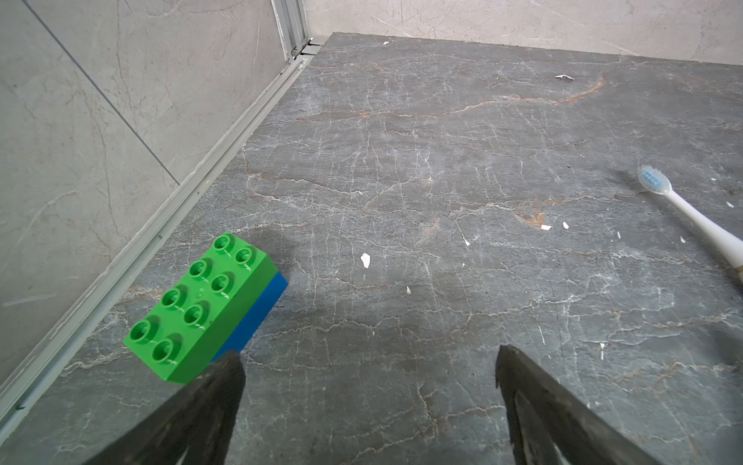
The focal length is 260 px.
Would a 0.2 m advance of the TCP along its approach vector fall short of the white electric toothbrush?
No.
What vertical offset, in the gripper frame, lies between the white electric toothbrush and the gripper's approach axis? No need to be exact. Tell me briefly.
Target offset 0.03 m up.
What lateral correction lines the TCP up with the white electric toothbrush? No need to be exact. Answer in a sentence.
It comes to 0.20 m to the right.
